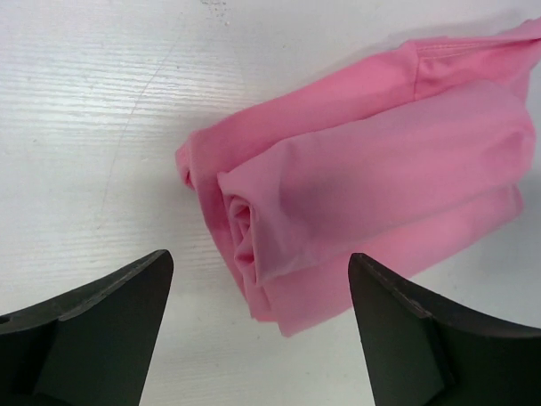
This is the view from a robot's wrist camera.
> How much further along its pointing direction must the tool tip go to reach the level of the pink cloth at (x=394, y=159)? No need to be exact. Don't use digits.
three inches
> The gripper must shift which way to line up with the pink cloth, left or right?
right
